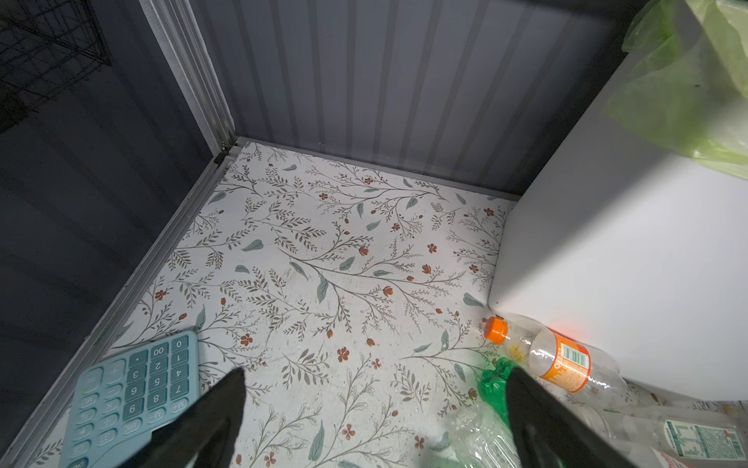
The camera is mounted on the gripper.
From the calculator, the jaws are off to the right as seen in the photo.
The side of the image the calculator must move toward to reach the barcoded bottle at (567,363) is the right.
